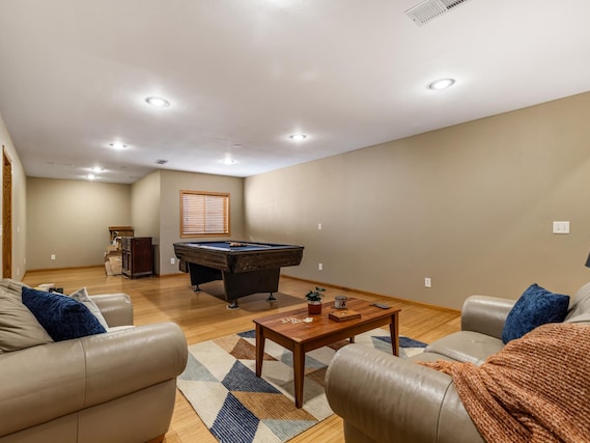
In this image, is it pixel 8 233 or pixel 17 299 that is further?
pixel 8 233

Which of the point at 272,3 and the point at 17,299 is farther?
the point at 272,3

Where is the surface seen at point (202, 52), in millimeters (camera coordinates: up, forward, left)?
(1214, 2126, 666)

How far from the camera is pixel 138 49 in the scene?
206 cm

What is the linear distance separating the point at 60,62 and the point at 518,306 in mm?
3458

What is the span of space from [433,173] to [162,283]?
5003mm

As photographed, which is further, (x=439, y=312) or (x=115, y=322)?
(x=439, y=312)

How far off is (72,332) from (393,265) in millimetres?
4069

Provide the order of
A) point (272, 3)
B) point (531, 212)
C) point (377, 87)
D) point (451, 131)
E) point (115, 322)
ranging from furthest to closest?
1. point (451, 131)
2. point (531, 212)
3. point (377, 87)
4. point (115, 322)
5. point (272, 3)

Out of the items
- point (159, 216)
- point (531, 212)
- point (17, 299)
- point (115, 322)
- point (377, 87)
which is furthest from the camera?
point (159, 216)

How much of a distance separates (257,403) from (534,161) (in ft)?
11.8

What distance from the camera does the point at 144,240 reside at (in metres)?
6.31

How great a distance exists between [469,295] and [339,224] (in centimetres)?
223

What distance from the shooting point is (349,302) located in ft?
9.21

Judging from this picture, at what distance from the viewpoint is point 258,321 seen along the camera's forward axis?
2.22 m

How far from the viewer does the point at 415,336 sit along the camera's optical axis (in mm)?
3097

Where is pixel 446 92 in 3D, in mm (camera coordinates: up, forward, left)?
(1219, 2911, -1428)

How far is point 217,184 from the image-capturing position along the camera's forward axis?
7176 millimetres

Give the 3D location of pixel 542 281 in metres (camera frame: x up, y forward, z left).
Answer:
(-0.63, 3.27, -2.59)

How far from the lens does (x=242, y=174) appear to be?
23.7ft

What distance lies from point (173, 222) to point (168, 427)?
533 centimetres

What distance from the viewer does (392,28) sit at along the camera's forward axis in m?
1.94

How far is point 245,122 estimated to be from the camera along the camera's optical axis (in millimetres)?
3613
